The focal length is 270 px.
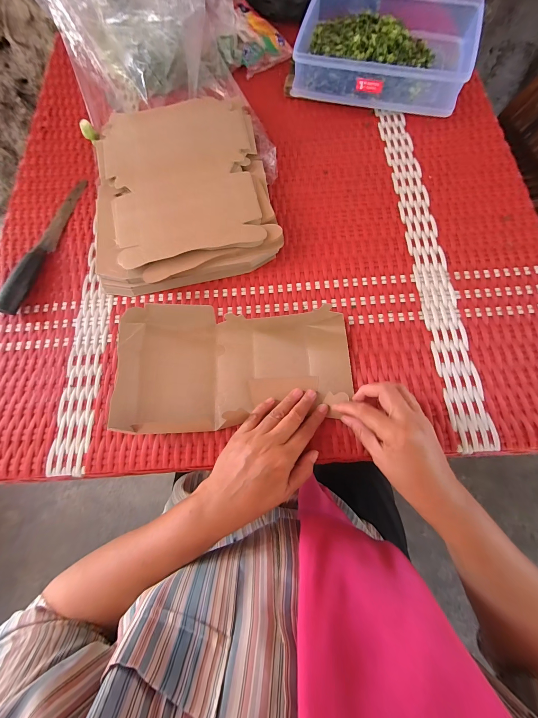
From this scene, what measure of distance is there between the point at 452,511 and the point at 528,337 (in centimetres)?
24.6

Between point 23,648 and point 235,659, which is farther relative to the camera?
point 23,648

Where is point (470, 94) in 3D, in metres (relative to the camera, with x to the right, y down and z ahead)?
(0.345, -0.453, 0.469)

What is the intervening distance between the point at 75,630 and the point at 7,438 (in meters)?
0.220

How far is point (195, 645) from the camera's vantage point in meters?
0.204

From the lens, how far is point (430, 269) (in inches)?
15.01

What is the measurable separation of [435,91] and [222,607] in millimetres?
751

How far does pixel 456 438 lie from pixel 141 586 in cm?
36.3

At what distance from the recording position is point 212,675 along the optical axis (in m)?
0.189

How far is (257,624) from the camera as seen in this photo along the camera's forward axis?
0.698ft

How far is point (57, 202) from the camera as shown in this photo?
1.459 feet

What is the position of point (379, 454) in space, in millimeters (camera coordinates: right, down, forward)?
(113, 97, 280)

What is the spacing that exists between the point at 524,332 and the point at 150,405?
468mm

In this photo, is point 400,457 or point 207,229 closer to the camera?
point 400,457

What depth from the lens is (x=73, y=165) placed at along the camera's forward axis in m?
0.470

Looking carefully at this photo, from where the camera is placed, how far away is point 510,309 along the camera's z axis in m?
0.356

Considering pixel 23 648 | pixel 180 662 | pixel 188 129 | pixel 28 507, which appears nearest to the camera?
pixel 180 662

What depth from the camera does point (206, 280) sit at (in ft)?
1.281

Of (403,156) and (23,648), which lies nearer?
(23,648)

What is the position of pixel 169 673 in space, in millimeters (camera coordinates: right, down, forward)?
(-68, 214, 187)

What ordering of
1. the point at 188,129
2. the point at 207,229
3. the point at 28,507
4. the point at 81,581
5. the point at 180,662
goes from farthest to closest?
the point at 28,507
the point at 188,129
the point at 207,229
the point at 81,581
the point at 180,662

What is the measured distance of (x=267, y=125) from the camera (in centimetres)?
47.5

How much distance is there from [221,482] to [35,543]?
112.9cm
